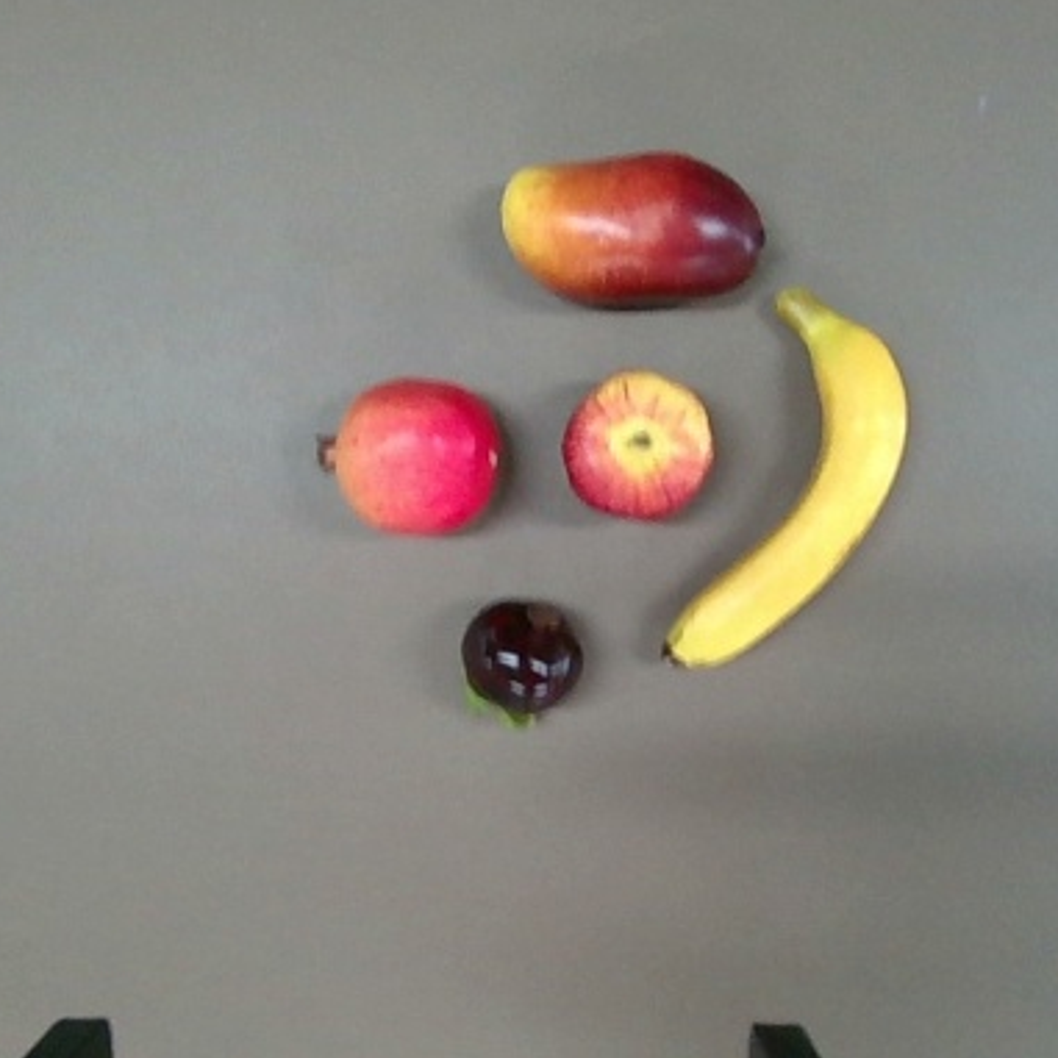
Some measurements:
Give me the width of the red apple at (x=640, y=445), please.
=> It's about 2.7 inches across.
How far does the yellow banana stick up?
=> Its top is 1.6 inches up.
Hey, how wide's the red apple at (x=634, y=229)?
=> That'd be about 2.5 inches.
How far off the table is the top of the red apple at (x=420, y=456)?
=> It reaches 2.8 inches.
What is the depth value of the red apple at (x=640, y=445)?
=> I'd estimate 19.4 inches.
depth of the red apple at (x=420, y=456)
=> About 19.4 inches from the camera.
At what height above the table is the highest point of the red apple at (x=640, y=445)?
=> Its top is 2.5 inches up.
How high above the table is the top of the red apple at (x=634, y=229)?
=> It reaches 2.2 inches.
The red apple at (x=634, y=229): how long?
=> That's around 4.5 inches.
